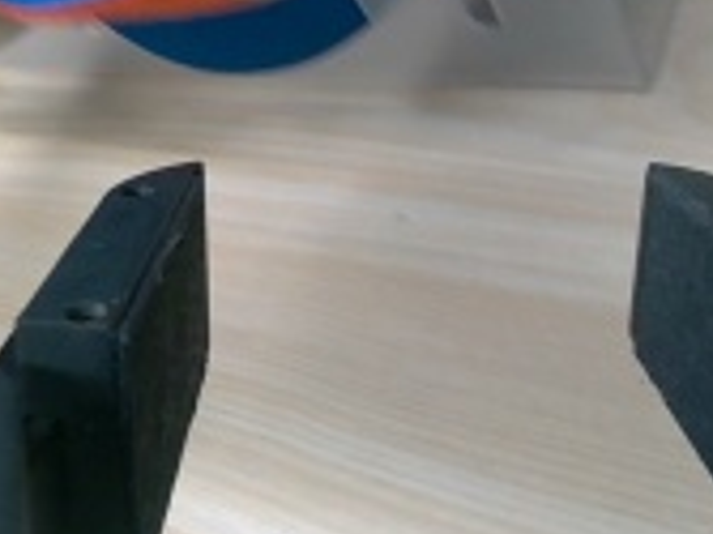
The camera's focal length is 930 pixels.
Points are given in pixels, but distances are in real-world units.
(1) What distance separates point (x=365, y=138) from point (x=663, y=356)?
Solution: 7.1 in
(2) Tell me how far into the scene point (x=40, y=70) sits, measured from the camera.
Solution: 14.7 in
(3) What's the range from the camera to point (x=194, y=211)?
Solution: 3.8 in
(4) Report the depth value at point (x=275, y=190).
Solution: 11.1 in
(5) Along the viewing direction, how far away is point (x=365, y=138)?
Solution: 10.7 in
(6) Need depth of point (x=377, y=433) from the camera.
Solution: 9.1 in
